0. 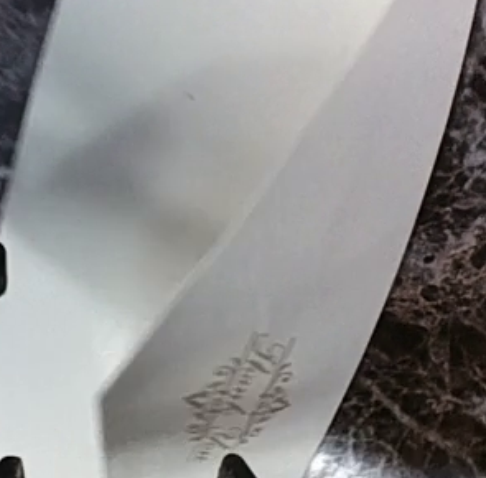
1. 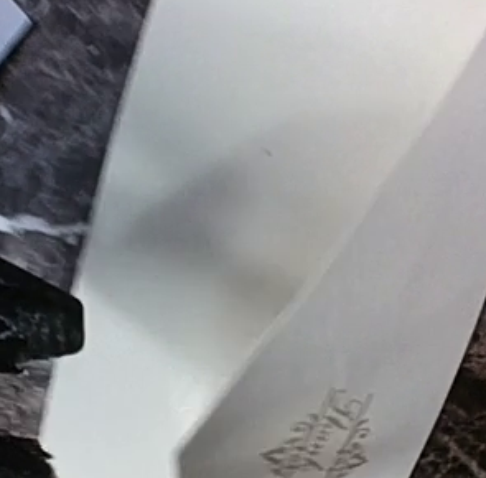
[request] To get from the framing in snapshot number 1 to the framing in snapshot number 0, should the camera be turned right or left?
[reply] Right
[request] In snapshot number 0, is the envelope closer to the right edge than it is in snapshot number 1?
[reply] No
